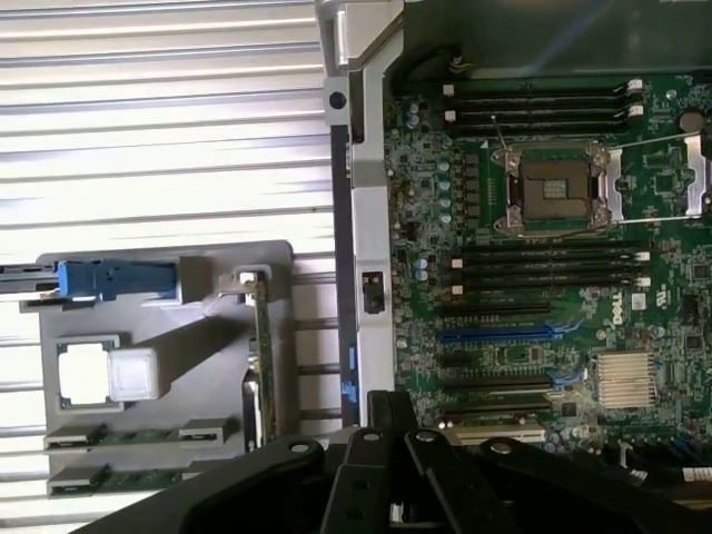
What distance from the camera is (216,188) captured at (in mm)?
379

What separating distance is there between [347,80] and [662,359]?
0.338 m

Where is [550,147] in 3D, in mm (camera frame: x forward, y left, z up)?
(354, -159, 101)

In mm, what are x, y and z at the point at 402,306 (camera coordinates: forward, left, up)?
(358, -38, -28)

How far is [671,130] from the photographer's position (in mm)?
353

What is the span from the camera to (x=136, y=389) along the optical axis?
0.767 feet

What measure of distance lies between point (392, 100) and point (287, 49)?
0.105 meters

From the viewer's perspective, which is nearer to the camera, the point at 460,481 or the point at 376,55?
the point at 460,481

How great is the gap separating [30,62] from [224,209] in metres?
0.212

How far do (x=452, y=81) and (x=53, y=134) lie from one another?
1.125 ft

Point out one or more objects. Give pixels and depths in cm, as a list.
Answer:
- ram (146, 434): 36.5 cm

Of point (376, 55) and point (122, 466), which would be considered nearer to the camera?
point (376, 55)

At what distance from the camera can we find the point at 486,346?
0.359 metres

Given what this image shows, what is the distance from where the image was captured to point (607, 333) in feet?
1.176

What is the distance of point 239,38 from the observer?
37.5 centimetres

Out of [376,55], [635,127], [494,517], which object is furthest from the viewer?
[635,127]

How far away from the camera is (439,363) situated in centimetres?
35.9

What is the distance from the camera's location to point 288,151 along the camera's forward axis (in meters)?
0.378
